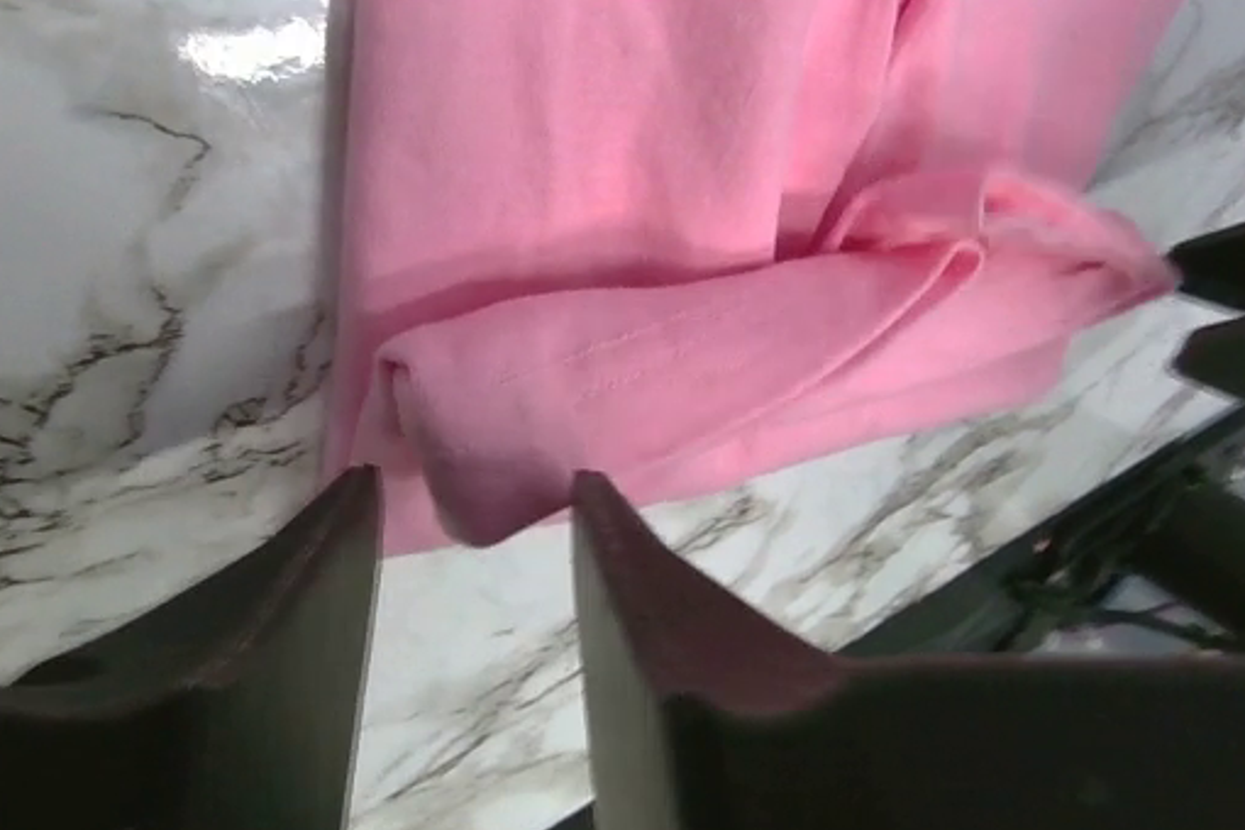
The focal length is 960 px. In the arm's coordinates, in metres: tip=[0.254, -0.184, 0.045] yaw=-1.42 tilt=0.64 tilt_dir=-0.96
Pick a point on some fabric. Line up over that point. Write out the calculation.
Fabric: at (745, 67)
Where the gripper would land: (451, 465)
Error right in the picture ~ 0.062 m
Error up in the picture ~ 0.051 m
Picture right, in the arm's axes = (cos(yaw), sin(yaw)) = (cos(-1.42), sin(-1.42)) = (0.150, -0.989)
Picture up, in the arm's axes = (-sin(yaw), cos(yaw)) = (0.989, 0.150)
Move = error right * picture right + error up * picture up = 0.062 * (0.150, -0.989) + 0.051 * (0.989, 0.150) = (0.060, -0.054) m
New position = tip + move = (0.254, -0.184) + (0.060, -0.054) = (0.314, -0.238) m
Length of the move = sqrt(0.060**2 + (-0.054)**2) = 0.081 m
Already lined up (within 0.02 m)? 0.081 >= 0.02, so no
